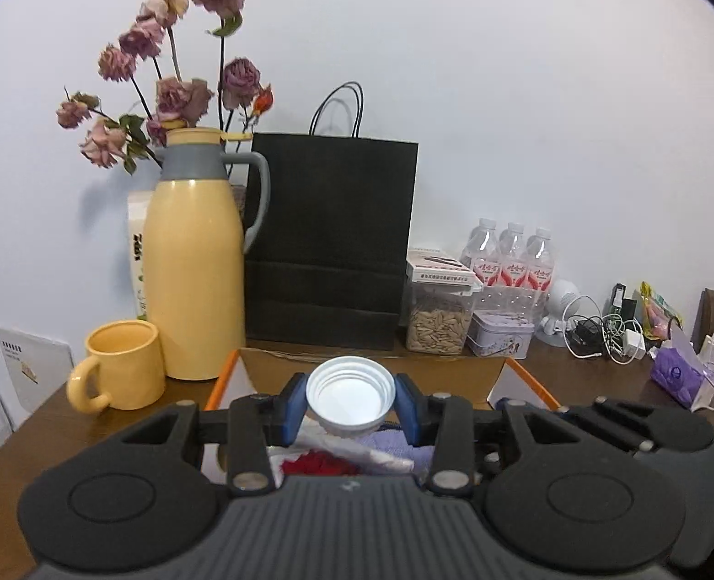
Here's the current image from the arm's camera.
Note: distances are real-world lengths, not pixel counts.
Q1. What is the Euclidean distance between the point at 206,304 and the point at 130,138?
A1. ~33.6 centimeters

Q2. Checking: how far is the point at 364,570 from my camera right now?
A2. ~3.7 centimeters

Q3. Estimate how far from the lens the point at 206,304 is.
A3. ~38.5 centimeters

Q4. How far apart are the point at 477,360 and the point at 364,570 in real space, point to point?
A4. ~38.8 centimeters

